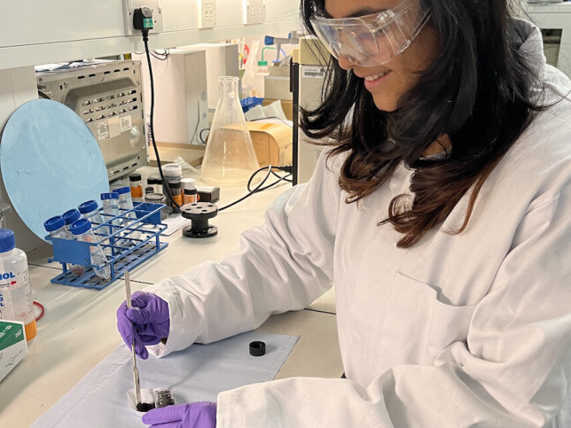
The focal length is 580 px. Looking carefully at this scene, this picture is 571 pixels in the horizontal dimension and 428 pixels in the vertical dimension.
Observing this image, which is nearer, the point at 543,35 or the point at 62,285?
the point at 62,285

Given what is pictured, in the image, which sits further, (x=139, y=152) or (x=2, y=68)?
(x=139, y=152)

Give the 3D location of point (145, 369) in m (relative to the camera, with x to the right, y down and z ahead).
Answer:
(-0.25, 0.27, 1.01)

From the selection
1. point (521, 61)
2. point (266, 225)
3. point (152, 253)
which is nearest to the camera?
point (521, 61)

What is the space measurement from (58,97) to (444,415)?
1.33 m

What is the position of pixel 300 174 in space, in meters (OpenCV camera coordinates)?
(0.05, -0.13, 1.84)

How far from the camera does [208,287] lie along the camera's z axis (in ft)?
3.69

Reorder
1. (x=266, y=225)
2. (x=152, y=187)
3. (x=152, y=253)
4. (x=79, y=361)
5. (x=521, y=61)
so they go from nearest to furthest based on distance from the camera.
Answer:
(x=521, y=61)
(x=79, y=361)
(x=266, y=225)
(x=152, y=253)
(x=152, y=187)

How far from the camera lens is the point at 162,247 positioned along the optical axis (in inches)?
59.3

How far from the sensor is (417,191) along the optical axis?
881mm

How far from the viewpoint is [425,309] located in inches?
33.2

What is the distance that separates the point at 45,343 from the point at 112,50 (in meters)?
0.80

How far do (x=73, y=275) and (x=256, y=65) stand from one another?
9.91 feet

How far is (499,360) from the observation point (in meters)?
0.72

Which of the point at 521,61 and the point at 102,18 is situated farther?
the point at 102,18

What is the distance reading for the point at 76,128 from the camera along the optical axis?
1597 mm

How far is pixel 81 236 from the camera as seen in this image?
4.18 ft

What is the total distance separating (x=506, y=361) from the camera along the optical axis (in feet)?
2.31

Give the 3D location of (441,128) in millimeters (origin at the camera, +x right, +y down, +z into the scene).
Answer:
(216, -119, 796)

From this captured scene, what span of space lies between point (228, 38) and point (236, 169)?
1.59 ft

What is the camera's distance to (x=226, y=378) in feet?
3.23

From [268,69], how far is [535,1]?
9.23ft

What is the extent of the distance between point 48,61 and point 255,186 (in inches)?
34.2
